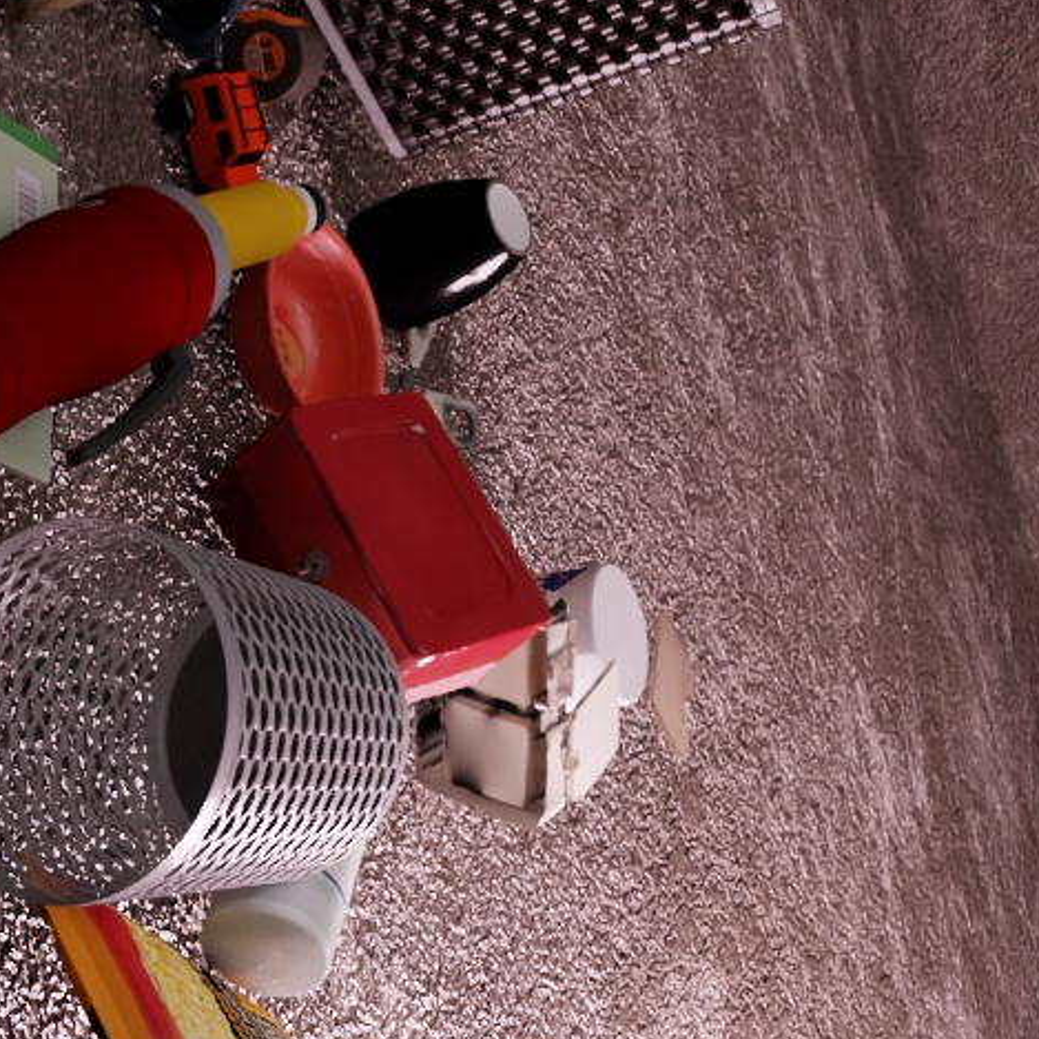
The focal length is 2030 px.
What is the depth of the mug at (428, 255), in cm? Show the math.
Edge pixels: (367, 279), (526, 211)
Physical span ≈ 11.1 cm
Span in pixels = √((526 − 367)² + (279 − 211)²) = 173 px
Depth = focal length × physical span ÷ span in pixels = 2030 × 11.1 ÷ 173 = 130.2 cm
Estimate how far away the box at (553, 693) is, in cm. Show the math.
Edge pixels: (666, 609), (477, 811)
Physical span ≈ 16.2 cm
Span in pixels = √((666 − 477)² + (811 − 609)²) = 277 px
Depth = focal length × physical span ÷ span in pixels = 2030 × 16.2 ÷ 277 = 118.7 cm
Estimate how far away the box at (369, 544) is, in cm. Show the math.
Edge pixels: (282, 418), (478, 678)
Physical span ≈ 17.4 cm
Span in pixels = √((478 − 282)² + (678 − 418)²) = 326 px
Depth = focal length × physical span ÷ span in pixels = 2030 × 17.4 ÷ 326 = 108.3 cm
